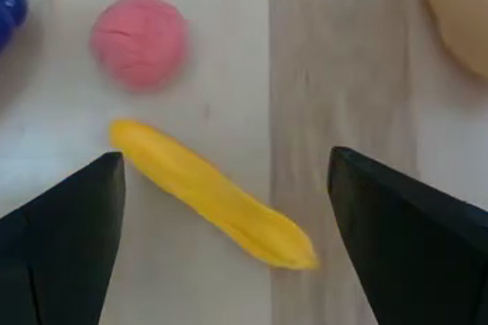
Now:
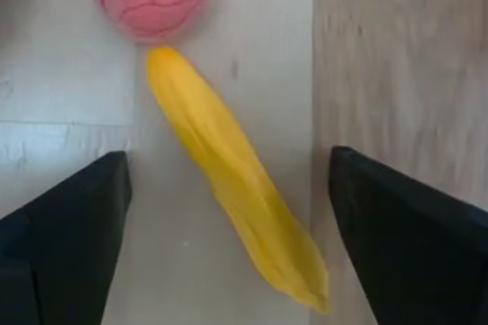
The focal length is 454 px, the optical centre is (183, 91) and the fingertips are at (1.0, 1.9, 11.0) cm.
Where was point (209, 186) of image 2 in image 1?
[188, 207]
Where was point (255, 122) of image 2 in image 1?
[224, 153]
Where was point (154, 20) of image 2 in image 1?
[142, 75]
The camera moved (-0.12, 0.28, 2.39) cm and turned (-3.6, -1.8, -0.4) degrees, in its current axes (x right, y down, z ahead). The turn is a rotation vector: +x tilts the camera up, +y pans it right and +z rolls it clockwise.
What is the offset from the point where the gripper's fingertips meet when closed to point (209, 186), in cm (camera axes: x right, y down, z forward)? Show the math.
In image 1: (188, 207)
Lens distortion: small, but the parallax is too slight for a reliable depth
Depth ≈ 10.2 cm
Right of the camera = (x − centre x) × depth / focal length = (209 − 183) × 10.2 / 454 = 0.6 cm
Down from the camera = (y − centre y) × depth / focal length = (186 − 91) × 10.2 / 454 = 2.1 cm
Offset = (right, down, depth) − fingertips = (0.6, 2.1, 10.2) − (1.0, 1.9, 11.0) = (-0.4, 0.2, -0.8) cm
If I closed now, would that point be between the fingertips? yes
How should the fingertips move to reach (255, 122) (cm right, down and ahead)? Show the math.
In image 1: (224, 153)
Lens distortion: small
Corrected for the turn = (224, 153) rotated by (3.6, 1.8, 0.4) degrees = (238, 125)
Disparity in x = 238 − 255 = -17 px
Pixels from centre = 238 − 183 = 55 px
Depth = (focal length × move right − pixels from centre × move ahead) / disparity = (454 × (-0.12) − 55 × 2.39) / (-17) = (-54.48 − 131.45) / (-17) = -185.93 / (-17) = 10.9 cm
Right of the camera = (x − centre x) × depth / focal length = (255 − 183) × 10.9 / 454 = 1.7 cm
Down from the camera = (y − centre y) × depth / focal length = (122 − 91) × 10.9 / 454 = 0.7 cm
Offset = (right, down, depth) − fingertips = (1.7, 0.7, 10.9) − (1.0, 1.9, 11.0) = (0.7, -1.2, -0.1) cm
If I closed now, would that point be between the fingertips? maybe
